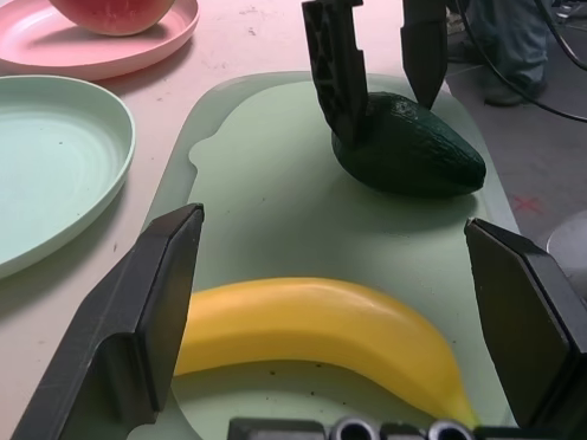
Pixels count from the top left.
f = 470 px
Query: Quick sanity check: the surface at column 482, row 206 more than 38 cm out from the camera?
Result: No.
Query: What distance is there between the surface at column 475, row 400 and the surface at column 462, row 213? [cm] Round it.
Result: Somewhere around 12 cm.
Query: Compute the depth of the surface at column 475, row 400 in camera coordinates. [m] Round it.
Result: The depth is 0.21 m.
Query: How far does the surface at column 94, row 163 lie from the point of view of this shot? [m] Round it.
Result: 0.32 m from the camera.
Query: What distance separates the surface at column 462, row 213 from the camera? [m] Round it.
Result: The depth is 0.29 m.
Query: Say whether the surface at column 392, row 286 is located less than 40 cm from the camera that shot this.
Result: Yes.
